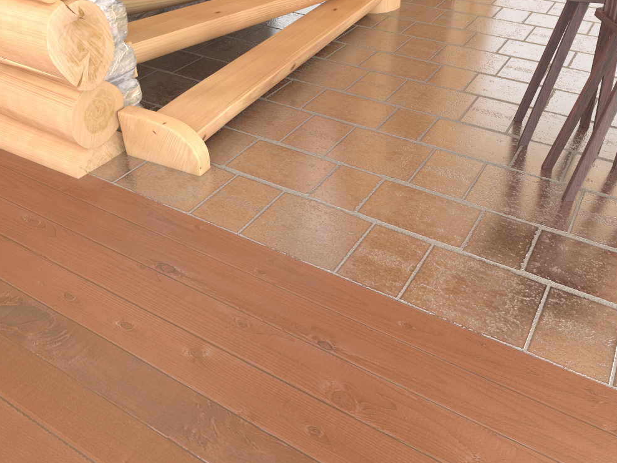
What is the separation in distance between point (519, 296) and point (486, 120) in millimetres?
1559

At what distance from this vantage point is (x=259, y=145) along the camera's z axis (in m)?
3.24

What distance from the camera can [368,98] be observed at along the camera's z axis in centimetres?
373

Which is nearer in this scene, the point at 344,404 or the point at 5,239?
the point at 344,404

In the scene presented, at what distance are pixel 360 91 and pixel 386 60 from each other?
0.61 m

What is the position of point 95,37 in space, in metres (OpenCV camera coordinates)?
(-1.03, -0.94, 2.67)

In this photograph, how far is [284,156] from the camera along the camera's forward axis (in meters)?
3.15

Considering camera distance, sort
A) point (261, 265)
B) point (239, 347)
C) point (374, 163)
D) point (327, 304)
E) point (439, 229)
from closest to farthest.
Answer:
1. point (239, 347)
2. point (327, 304)
3. point (261, 265)
4. point (439, 229)
5. point (374, 163)

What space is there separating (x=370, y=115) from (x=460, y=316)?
1.73 m

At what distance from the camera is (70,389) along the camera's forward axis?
76.3 inches

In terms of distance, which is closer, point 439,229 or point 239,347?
point 239,347

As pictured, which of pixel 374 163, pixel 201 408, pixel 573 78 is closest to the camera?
pixel 201 408

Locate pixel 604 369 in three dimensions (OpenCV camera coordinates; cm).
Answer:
(108, 50, 202)

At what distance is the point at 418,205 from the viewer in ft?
9.17

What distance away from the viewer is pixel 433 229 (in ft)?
8.68

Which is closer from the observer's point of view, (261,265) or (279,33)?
(261,265)

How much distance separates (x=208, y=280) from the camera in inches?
93.0

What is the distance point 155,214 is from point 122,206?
0.63ft

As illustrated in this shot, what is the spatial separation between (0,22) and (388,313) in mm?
2213

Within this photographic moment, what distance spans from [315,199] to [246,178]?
423 millimetres

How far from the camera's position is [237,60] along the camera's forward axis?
373 cm

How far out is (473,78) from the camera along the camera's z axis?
158 inches

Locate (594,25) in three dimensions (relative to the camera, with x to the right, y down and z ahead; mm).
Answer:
(2531, -1826, 4908)
